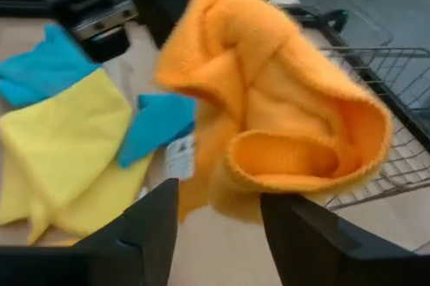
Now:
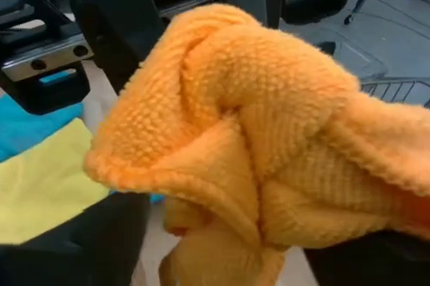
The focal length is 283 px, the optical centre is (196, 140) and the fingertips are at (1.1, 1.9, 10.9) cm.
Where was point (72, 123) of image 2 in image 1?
[94, 72]
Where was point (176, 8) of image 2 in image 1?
out of view
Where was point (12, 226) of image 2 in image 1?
[48, 154]
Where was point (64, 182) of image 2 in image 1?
[88, 121]
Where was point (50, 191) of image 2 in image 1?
[76, 128]
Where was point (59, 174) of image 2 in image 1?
[84, 114]
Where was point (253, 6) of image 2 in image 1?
out of view
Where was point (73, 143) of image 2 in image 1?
[96, 88]
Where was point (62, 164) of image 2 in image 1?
[86, 106]
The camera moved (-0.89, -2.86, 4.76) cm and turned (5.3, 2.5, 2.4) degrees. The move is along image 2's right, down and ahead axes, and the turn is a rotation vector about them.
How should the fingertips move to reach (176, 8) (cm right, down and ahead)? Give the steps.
In image 1: out of view, so can't triangulate
Depth ≈ 12.9 cm
Right of the camera = (x − centre x) × depth / focal length = (176 − 196) × 12.9 / 283 = -0.9 cm
Down from the camera = (y − centre y) × depth / focal length = (8 − 140) × 12.9 / 283 = -6.0 cm
From the fingertips = (right, down, depth) − fingertips = (-0.9, -6.0, 12.9) − (1.1, 1.9, 10.9) = (-2.0, -7.9, 2.0) cm
Would the fingertips close on that exact spot? no
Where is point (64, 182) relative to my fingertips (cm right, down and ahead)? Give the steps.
In image 1: (88, 121)
Lens distortion: small
With the camera's turn undone = (88, 121) rotated by (-5.3, -2.5, -2.4) degrees = (74, 152)
Disparity in y = 152 − 182 = -30 px
Pixels from centre = 152 − 140 = 12 px
Depth = (focal length × move down − pixels from centre × move ahead) / disparity = (283 × (-2.86) − 12 × 4.76) / (-30) = (-809.38 − 57.12) / (-30) = -866.5 / (-30) = 28.9 cm
Right of the camera = (x − centre x) × depth / focal length = (64 − 196) × 28.9 / 283 = -13.5 cm
Down from the camera = (y − centre y) × depth / focal length = (182 − 140) × 28.9 / 283 = 4.3 cm
From the fingertips = (right, down, depth) − fingertips = (-13.5, 4.3, 28.9) − (1.1, 1.9, 10.9) = (-14.6, 2.4, 18.0) cm
Would the fingertips close on that exact spot? no
